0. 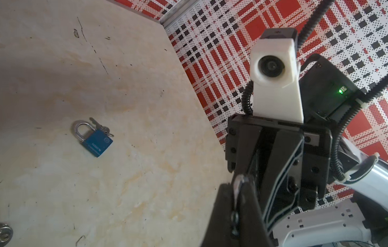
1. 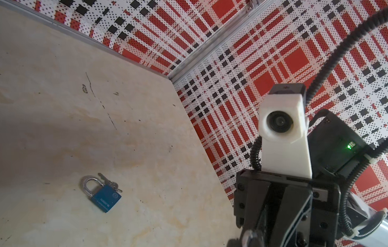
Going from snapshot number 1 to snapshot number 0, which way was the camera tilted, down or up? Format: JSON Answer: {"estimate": "down"}
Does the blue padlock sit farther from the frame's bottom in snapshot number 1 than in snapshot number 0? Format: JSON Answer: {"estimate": "no"}
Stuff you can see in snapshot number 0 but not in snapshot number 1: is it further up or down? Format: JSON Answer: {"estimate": "down"}
